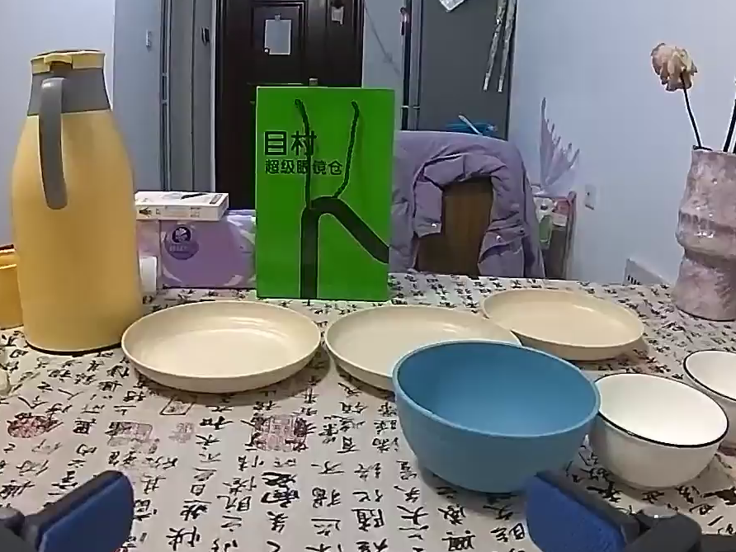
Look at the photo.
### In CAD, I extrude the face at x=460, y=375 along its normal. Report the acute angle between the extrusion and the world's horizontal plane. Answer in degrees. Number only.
32

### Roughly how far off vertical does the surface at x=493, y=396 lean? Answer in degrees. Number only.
36

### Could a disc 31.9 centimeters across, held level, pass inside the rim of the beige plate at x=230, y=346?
no

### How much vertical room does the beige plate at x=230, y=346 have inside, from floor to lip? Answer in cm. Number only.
2.5

